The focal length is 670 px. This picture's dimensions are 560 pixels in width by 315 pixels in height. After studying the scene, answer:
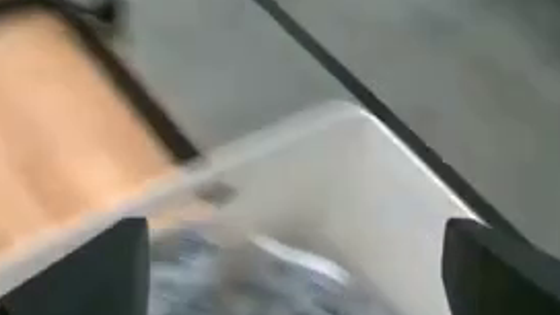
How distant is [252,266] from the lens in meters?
0.459

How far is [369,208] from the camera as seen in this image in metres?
0.507

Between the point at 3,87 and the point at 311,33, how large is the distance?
4.590ft

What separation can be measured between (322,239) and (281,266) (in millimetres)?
88

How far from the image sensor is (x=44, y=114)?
0.642 meters

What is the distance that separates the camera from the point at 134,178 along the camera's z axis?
630mm

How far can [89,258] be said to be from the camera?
0.086 m

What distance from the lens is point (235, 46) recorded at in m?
1.859

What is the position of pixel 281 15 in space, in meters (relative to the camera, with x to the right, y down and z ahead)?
(0.000, -0.426, 1.991)

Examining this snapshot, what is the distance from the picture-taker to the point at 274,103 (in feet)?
5.774

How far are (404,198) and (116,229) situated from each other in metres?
0.402

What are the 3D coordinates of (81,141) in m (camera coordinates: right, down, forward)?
(-0.193, -0.016, 0.637)

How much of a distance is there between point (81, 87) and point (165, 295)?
1.121 ft

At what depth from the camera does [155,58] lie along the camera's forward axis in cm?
172.9

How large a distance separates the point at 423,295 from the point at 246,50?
57.17 inches

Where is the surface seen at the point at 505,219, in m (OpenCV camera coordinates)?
(0.562, 0.153, 1.716)

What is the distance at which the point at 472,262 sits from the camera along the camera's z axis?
0.099 meters
